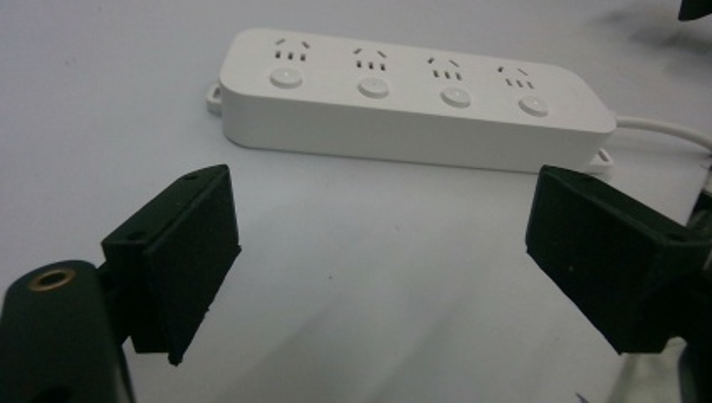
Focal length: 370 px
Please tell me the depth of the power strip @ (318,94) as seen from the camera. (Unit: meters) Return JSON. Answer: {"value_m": 0.168}
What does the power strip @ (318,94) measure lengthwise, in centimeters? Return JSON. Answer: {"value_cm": 20.1}
